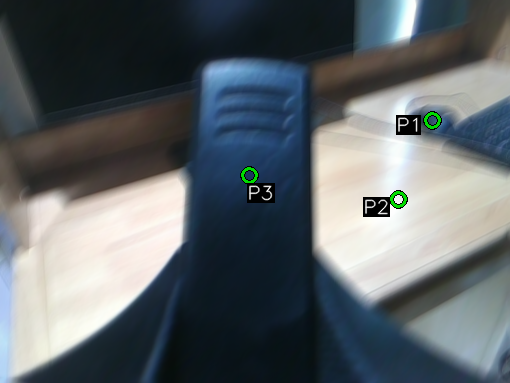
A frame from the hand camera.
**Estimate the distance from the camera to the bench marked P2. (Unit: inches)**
23.5 inches.

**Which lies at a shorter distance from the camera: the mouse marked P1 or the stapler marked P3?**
The stapler.

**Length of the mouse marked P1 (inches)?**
3.5 inches.

